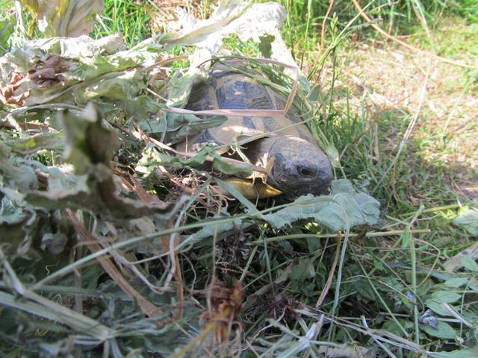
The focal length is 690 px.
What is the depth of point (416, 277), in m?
0.500
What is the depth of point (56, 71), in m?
0.482
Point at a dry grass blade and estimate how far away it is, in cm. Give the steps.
Position in the image: (112, 268)
Opposite edges: (66, 209), (154, 316)
Span in pixels = sqrt((154 - 66)^2 + (316 - 209)^2) = 139 px
Actual span ≈ 7.6 cm
Depth = focal length * actual span / span in pixels = 690 * 7.6 / 139 = 37.7 cm
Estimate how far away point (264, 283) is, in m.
0.474
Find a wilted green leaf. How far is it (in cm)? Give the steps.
Position in the image: (331, 209)
Opposite edges: (264, 216), (379, 204)
Span in pixels = sqrt((379 - 264)^2 + (216 - 204)^2) = 116 px
Actual span ≈ 7.4 cm
Depth = focal length * actual span / span in pixels = 690 * 7.4 / 116 = 44.0 cm
